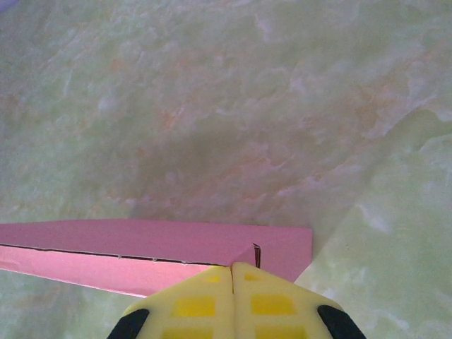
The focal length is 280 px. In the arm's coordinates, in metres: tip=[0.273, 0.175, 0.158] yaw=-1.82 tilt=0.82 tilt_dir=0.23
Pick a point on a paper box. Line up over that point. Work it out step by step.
Paper box: pixel (138, 258)
Where the gripper would land: (309, 259)
Offset right in the picture ≈ -0.051 m
Offset up in the picture ≈ 0.006 m
Picture right, in the arm's axes = (cos(yaw), sin(yaw)) = (cos(-1.82), sin(-1.82)) = (-0.247, -0.969)
Picture up, in the arm's axes = (-sin(yaw), cos(yaw)) = (0.969, -0.247)
Move = offset right × picture right + offset up × picture up = -0.051 × (-0.247, -0.969) + 0.006 × (0.969, -0.247) = (0.018, 0.048) m
Target = tip + move = (0.273, 0.175) + (0.018, 0.048) = (0.291, 0.223) m
Length of the move = √(0.018² + 0.048²) = 0.051 m
Already lined up (within 0.02 m)? 0.051 ≥ 0.02, so no
